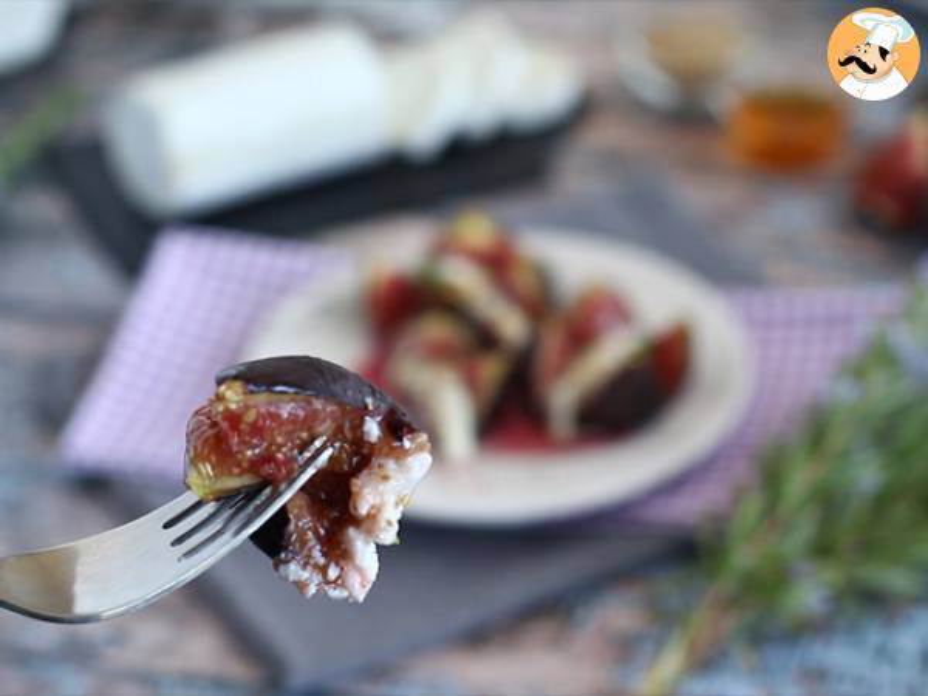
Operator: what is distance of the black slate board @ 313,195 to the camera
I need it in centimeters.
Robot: 103.7 centimeters
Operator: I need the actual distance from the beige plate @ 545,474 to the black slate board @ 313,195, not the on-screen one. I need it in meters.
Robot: 0.281 meters
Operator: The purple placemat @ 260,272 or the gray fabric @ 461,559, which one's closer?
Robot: the gray fabric
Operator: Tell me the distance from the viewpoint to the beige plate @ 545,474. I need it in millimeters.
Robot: 803 millimeters
